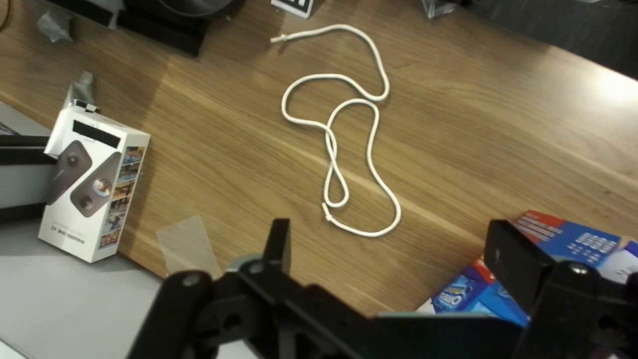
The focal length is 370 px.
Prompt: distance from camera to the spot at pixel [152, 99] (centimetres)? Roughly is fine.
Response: approx. 64cm

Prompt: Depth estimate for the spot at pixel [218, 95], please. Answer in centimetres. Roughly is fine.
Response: approx. 61cm

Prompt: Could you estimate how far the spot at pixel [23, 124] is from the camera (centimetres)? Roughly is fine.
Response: approx. 66cm

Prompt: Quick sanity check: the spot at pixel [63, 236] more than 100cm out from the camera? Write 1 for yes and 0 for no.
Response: 0

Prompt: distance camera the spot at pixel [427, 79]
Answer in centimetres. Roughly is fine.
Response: approx. 54cm

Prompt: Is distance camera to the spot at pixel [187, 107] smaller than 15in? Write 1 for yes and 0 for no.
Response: 0

